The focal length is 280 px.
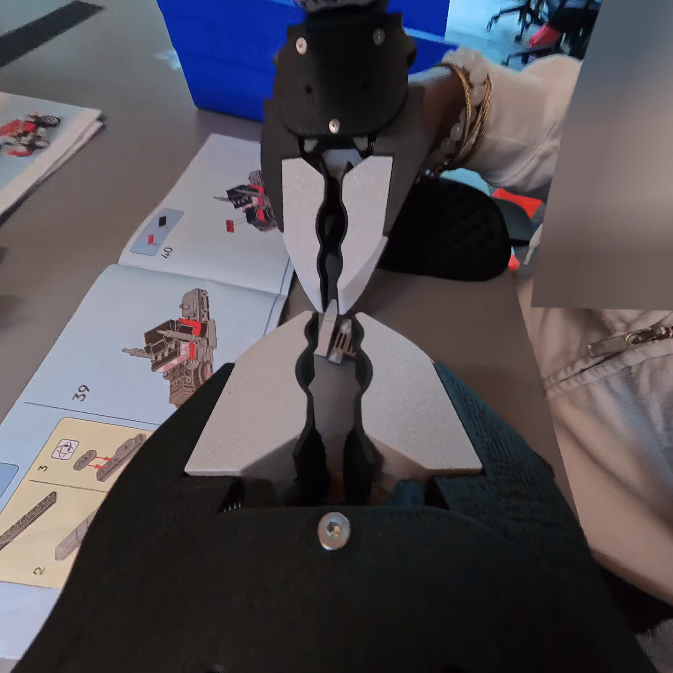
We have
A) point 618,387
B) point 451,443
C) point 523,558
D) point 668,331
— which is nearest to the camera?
point 523,558

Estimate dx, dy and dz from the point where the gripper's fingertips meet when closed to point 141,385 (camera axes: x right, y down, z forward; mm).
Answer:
(-116, 39, 25)

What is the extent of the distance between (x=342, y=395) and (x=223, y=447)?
0.119 m

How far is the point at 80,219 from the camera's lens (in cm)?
22.5

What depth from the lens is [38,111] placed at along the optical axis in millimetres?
280

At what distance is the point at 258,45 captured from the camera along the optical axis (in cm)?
26.5

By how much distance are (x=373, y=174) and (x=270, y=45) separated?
228 millimetres

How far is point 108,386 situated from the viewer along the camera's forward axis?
0.166 metres

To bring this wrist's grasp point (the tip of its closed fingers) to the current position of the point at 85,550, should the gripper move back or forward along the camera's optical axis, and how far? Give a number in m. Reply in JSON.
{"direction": "back", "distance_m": 0.093}

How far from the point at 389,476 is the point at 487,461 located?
23mm

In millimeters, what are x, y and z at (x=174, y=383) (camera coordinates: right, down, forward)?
(-99, 29, 172)

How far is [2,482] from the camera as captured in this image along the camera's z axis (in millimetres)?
138

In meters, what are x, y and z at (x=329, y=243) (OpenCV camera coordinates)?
(-0.006, -0.080, 0.242)

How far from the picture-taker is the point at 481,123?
0.651 feet

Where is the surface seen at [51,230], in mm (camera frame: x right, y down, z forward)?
(-218, -81, 216)

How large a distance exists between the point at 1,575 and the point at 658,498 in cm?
32.4

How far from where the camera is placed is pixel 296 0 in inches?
5.15

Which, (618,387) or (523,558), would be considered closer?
(523,558)

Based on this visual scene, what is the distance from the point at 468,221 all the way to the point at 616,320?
14.3cm

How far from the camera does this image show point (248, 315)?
0.659 ft

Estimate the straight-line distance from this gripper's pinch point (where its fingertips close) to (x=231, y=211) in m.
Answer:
0.174

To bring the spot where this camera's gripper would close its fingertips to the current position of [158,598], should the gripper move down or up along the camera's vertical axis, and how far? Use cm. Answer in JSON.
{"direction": "down", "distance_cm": 4.9}

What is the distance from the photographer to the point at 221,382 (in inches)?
3.41

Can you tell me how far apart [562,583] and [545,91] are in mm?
300

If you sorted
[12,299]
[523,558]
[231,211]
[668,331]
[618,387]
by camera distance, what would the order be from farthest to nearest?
1. [231,211]
2. [12,299]
3. [618,387]
4. [668,331]
5. [523,558]

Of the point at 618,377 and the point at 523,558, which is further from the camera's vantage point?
the point at 618,377

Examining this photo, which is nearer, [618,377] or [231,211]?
[618,377]
